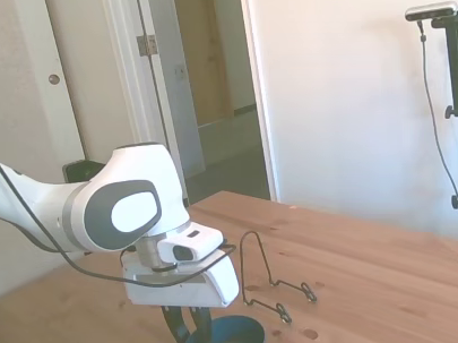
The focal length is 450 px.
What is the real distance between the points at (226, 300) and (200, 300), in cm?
4.5
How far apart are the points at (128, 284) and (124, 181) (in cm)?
22.3
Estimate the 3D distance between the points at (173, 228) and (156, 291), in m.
0.118
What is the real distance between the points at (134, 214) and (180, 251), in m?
0.093
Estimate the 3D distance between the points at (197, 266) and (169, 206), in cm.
9.4
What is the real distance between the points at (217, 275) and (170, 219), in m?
0.106
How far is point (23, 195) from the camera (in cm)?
58.6
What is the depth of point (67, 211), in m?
0.563
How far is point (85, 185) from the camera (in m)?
0.583
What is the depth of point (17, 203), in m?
0.579
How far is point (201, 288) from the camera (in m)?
0.648
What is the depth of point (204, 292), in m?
0.647
